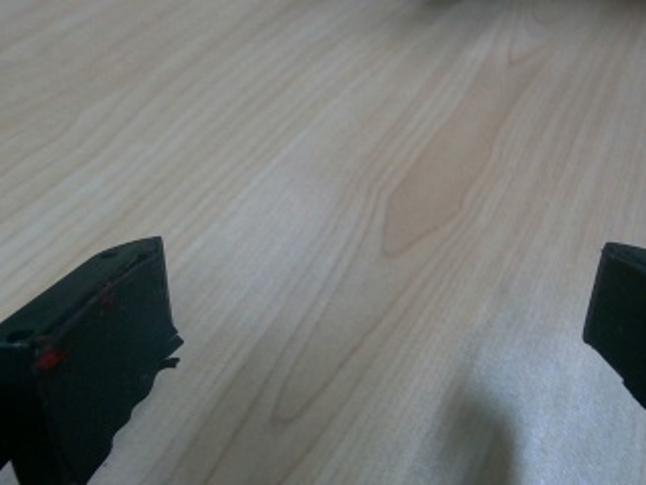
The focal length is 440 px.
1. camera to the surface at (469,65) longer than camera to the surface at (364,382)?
yes
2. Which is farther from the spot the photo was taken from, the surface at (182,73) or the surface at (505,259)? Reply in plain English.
The surface at (182,73) is farther.
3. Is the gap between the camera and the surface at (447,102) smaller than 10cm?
no
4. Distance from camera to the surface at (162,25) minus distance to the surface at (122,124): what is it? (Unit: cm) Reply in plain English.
The gap is 4.2cm.
